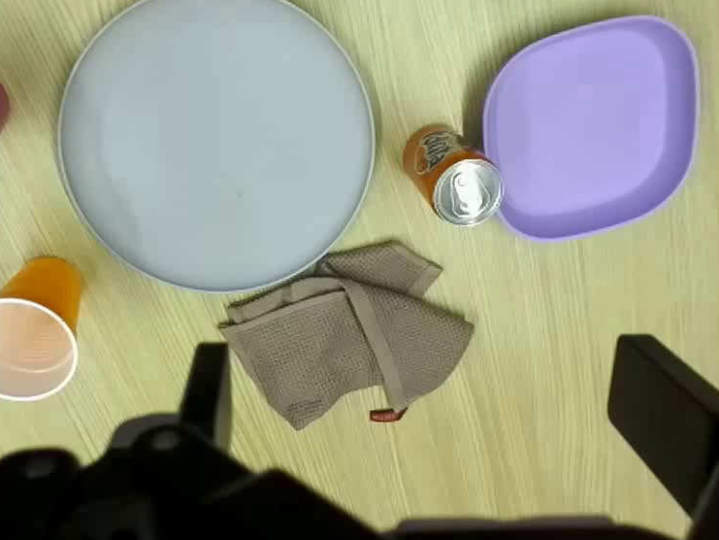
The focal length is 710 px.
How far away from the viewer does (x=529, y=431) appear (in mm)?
790

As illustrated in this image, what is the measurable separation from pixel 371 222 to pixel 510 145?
139 mm

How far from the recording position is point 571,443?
80.6 cm

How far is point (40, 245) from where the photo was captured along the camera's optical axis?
616 mm

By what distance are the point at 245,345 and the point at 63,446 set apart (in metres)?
0.230

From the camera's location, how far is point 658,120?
65.8 cm

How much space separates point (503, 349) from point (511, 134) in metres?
0.221

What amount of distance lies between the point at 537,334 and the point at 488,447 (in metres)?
0.145

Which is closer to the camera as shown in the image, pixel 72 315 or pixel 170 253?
pixel 72 315

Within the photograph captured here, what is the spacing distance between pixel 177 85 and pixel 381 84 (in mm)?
170

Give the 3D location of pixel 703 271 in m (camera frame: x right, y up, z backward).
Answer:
(0.333, -0.002, -0.734)

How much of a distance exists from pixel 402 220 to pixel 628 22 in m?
0.241

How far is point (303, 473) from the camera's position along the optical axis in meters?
0.767

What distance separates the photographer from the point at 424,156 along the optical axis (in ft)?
1.918

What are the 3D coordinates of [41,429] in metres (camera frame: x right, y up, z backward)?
(-0.327, -0.164, -0.698)

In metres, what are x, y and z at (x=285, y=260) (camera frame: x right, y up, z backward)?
(-0.069, 0.008, -0.652)

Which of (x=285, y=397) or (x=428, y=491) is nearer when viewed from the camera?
(x=285, y=397)

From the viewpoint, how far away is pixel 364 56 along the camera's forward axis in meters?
0.595

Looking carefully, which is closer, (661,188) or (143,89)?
(143,89)

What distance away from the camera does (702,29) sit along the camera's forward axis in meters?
0.630

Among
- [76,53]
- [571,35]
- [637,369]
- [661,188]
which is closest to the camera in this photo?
[637,369]

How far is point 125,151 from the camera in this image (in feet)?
1.931

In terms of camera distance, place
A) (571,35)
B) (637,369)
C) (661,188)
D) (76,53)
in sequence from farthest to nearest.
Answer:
(661,188) → (571,35) → (76,53) → (637,369)
